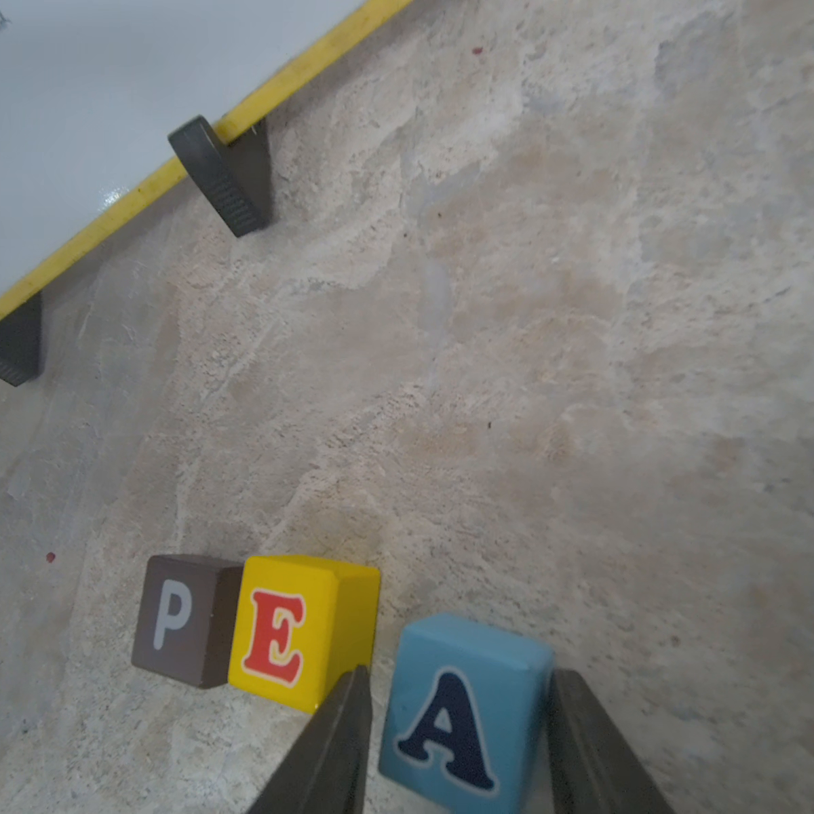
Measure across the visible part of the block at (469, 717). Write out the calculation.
Real size ≈ 3.0 cm
Edges: (389, 700), (538, 732)
Apparent size = sqrt((538 - 389)^2 + (732 - 700)^2) = 152 px
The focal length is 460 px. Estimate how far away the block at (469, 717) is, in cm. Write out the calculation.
Distance from the camera = focal length * real size / apparent size = 460 * 3.0 / 152 = 9.1 cm
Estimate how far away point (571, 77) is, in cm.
12.7
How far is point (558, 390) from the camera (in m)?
0.114
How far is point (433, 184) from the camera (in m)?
0.140
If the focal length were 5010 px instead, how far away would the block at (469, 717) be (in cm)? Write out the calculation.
Distance from the camera = focal length * real size / apparent size = 5010 * 3.0 / 152 = 98.9 cm
